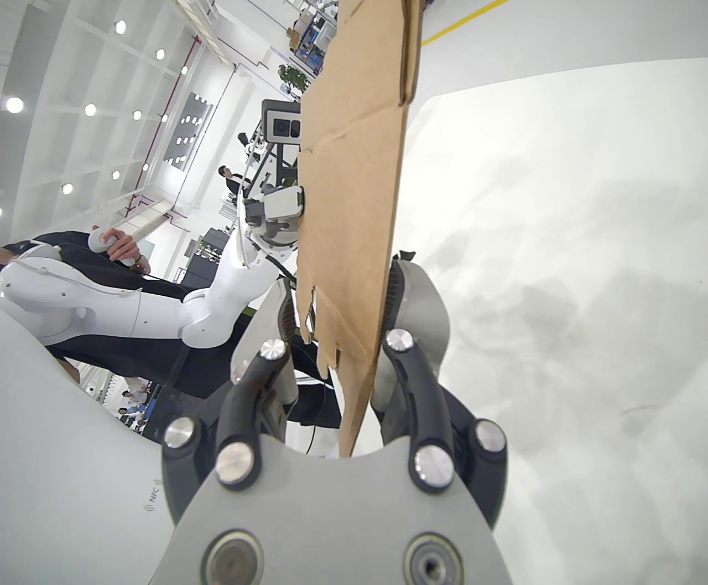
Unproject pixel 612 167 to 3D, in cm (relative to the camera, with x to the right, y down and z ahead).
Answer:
(26.0, -10.8, 23.3)

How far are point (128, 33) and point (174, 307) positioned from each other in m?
6.250

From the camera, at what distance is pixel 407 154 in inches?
24.74

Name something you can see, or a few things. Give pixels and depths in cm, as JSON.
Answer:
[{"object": "board", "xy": [349, 194], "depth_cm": 11.2}]

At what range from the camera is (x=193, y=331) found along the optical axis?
1.737 feet

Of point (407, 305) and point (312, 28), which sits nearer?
point (407, 305)

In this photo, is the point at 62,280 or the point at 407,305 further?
the point at 62,280

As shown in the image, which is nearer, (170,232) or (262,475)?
(262,475)

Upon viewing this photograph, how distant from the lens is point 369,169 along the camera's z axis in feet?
0.309

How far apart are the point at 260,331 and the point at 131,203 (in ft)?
23.090

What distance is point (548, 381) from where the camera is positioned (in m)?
0.218

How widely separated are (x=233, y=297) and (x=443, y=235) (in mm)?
374

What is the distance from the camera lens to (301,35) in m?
4.659

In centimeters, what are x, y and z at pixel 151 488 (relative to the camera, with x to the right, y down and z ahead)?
(-24.2, 26.5, 31.2)

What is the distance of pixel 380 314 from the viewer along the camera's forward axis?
96 mm

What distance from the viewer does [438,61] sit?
91.48 inches

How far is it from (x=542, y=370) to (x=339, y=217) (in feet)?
0.769

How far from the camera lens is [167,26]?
4.711 m
